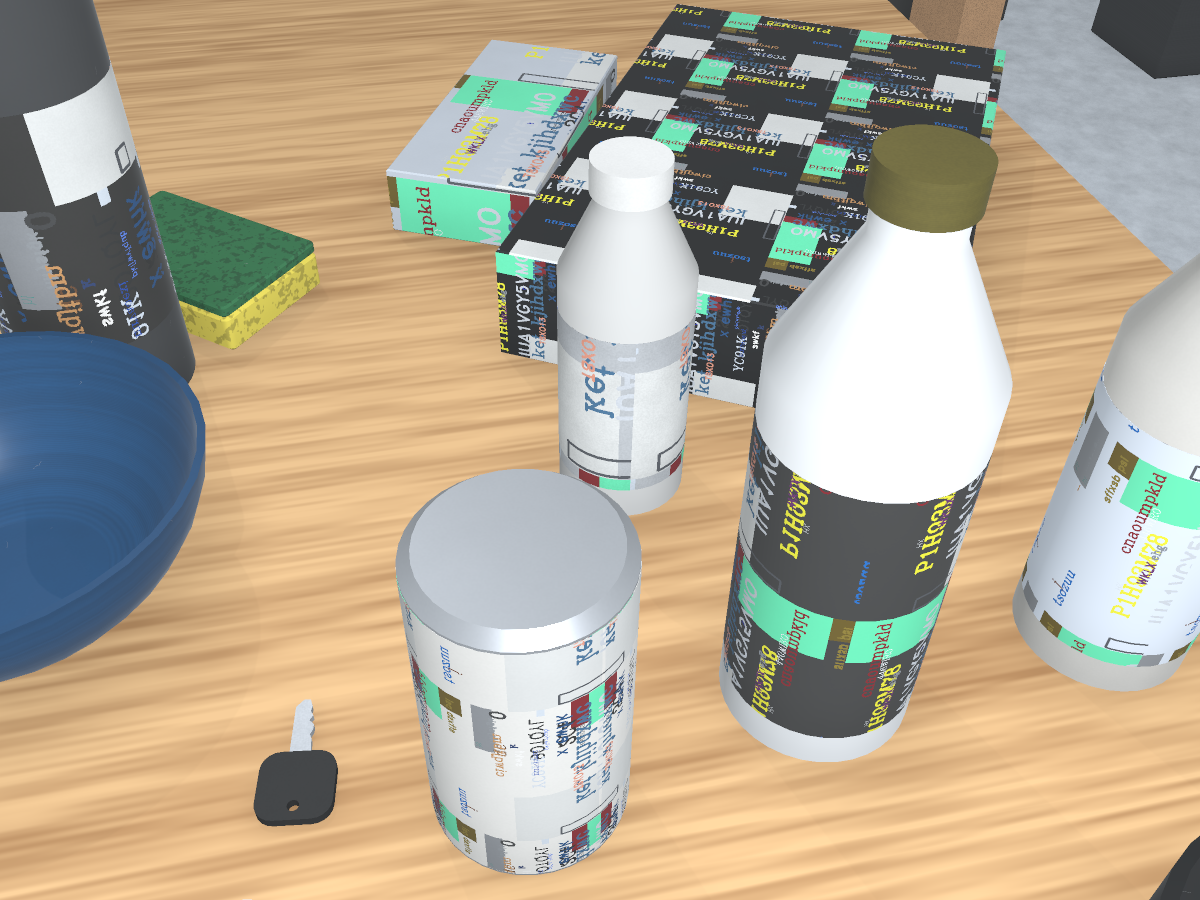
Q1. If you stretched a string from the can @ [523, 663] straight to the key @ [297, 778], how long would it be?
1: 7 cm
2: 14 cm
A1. 2

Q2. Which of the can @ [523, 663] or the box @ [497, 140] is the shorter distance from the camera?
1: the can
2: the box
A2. 1

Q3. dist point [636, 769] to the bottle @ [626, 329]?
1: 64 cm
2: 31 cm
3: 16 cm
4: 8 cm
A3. 3

